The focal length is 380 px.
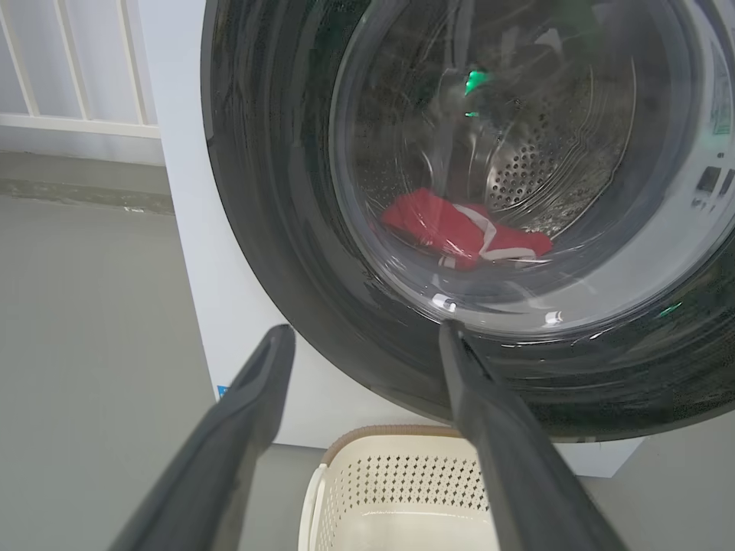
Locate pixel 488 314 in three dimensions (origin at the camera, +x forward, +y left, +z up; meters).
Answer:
(0.397, -0.127, -0.042)

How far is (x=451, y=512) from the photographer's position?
0.475 meters

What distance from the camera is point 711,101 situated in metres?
0.269

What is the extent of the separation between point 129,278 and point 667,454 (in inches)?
42.41

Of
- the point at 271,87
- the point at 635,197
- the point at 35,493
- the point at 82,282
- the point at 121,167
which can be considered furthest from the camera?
the point at 121,167

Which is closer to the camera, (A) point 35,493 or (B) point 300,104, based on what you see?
(B) point 300,104

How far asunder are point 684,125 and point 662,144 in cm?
2.0

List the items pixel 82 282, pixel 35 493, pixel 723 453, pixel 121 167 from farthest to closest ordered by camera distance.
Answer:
pixel 121 167 → pixel 82 282 → pixel 723 453 → pixel 35 493

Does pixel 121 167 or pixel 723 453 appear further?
pixel 121 167

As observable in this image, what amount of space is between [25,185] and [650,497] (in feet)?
5.240

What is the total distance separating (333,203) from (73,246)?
3.046 ft

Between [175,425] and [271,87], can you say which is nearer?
[271,87]

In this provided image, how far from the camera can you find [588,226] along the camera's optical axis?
36.3 cm

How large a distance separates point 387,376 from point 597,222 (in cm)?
25.6

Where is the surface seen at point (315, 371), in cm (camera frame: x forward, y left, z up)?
(44.4, 6.2, -11.3)

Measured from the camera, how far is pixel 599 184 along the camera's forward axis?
344 millimetres

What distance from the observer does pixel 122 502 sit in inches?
18.33

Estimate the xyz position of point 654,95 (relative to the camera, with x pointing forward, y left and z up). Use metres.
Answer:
(0.280, -0.226, 0.142)

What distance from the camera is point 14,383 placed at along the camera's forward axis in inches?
23.42

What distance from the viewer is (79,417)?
0.557 metres

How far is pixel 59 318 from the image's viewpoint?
2.377 feet

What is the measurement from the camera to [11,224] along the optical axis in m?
0.992

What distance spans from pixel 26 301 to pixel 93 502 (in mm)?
510
